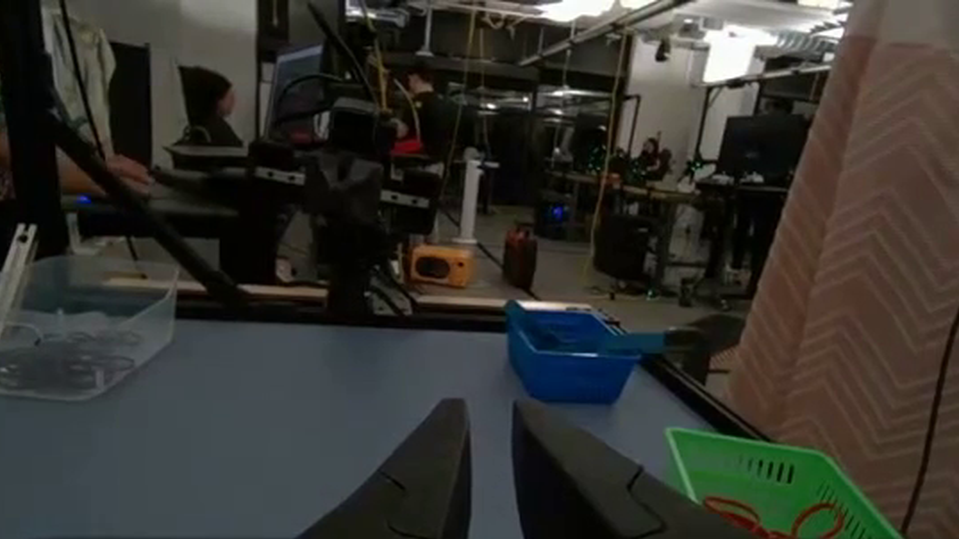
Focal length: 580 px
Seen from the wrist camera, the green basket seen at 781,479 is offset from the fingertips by 23.4 centimetres right.
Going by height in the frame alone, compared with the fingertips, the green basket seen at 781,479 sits lower.
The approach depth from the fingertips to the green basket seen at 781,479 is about 25.1 centimetres.
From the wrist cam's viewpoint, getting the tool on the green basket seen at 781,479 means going down.
